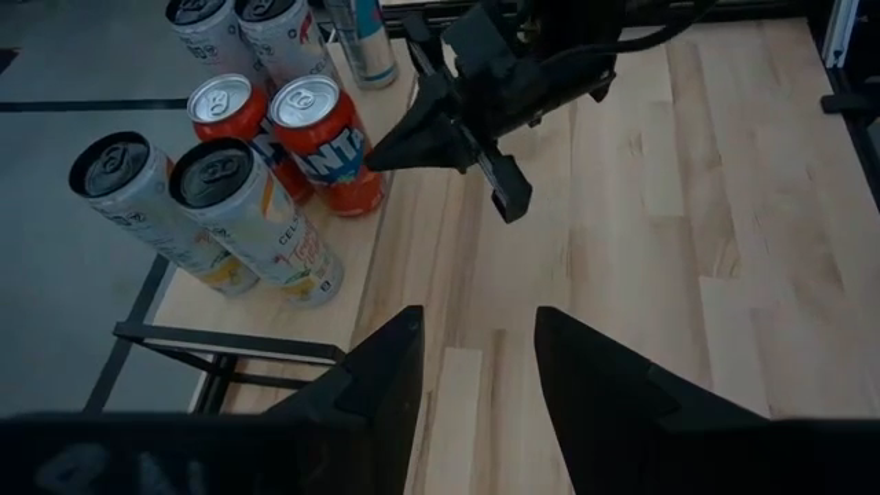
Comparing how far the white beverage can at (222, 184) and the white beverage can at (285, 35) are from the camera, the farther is the white beverage can at (285, 35).
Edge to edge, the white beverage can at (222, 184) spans 2.0 inches.
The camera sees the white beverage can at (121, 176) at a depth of 11.1 inches.
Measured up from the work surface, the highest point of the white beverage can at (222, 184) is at 11.9 inches.
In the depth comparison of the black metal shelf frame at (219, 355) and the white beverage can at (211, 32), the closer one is the white beverage can.
